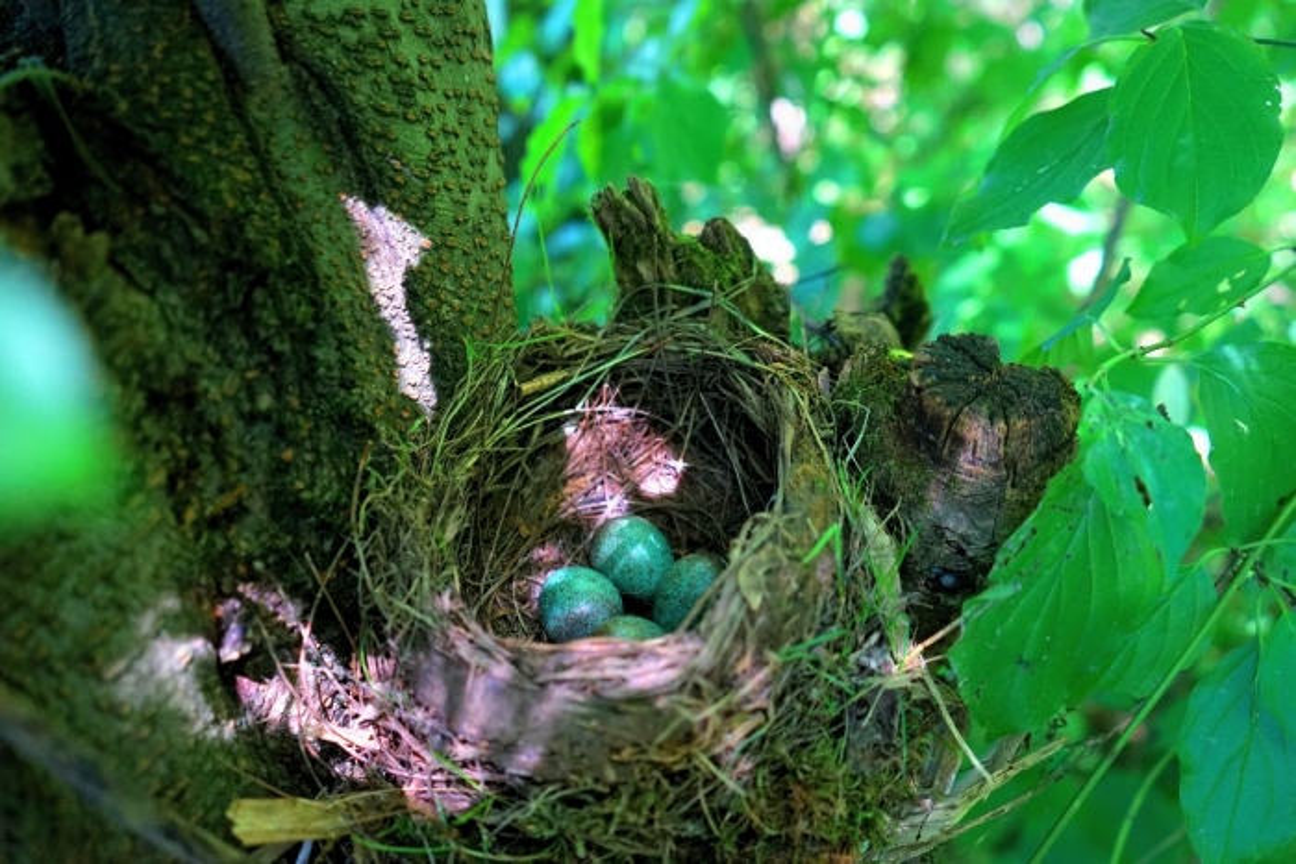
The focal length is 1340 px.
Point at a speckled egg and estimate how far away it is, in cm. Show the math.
Pixel: (632, 555)
Opposite edges: (598, 526), (660, 581)
Apparent size = √((660 − 598)² + (581 − 526)²) = 83 px
Physical size ≈ 2.5 cm
Distance from the camera = focal length × physical size ÷ apparent size = 1340 × 2.5 ÷ 83 = 40.4 cm
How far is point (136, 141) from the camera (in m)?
0.285
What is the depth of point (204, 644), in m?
0.292
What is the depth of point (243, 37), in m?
0.299
